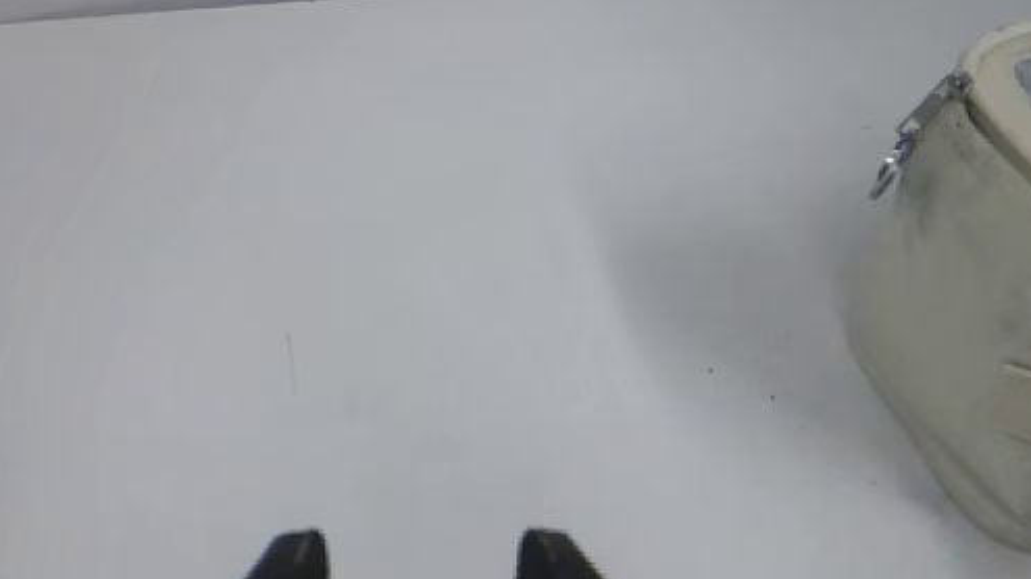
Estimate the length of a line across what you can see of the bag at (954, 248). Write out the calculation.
Physical size ≈ 16.3 cm
Opposite edges: (954, 71), (954, 498)
Apparent size = 498 - 71 = 427 px
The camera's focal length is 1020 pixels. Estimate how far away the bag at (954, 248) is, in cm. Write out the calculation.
Distance from the camera = focal length · physical size / apparent size = 1020 · 16.3 / 427 = 38.9 cm
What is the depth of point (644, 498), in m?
0.415
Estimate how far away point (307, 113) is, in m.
0.612
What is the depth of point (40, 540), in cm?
41.7
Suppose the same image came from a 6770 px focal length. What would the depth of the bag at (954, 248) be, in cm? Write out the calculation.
Distance from the camera = focal length · physical size / apparent size = 6770 · 16.3 / 427 = 258.4 cm
